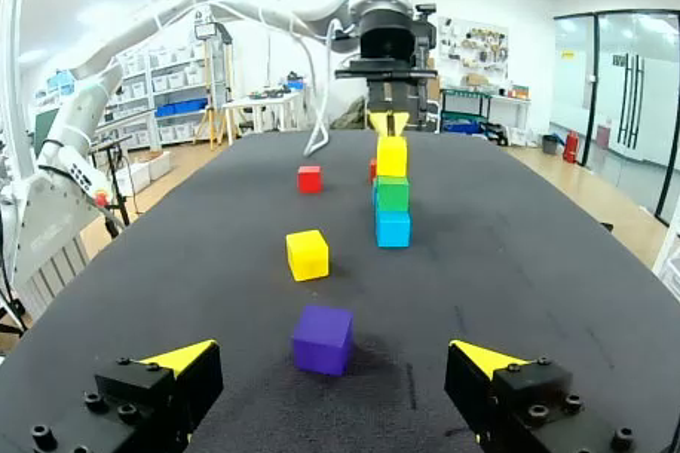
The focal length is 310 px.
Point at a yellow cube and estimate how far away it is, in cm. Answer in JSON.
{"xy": [308, 250], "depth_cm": 25.4}
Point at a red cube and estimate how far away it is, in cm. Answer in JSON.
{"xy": [311, 176], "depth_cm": 42.7}
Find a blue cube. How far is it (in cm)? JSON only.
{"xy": [392, 225], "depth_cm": 29.9}
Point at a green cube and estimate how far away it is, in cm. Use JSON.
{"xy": [389, 187], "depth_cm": 30.1}
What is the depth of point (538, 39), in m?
3.536
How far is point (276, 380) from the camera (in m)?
0.174
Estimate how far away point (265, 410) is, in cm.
15.5
